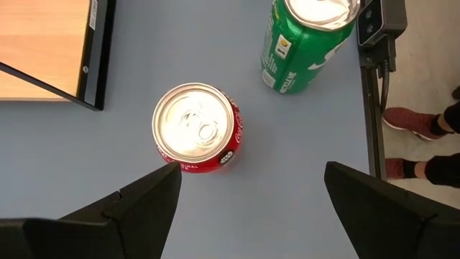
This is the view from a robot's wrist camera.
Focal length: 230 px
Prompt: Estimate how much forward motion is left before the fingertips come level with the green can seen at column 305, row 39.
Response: ~3.5 inches

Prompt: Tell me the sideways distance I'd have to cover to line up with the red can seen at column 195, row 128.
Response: 1.3 inches to the left

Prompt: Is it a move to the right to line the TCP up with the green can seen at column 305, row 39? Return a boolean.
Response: True

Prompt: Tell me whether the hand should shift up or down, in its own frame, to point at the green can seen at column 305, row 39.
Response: Up

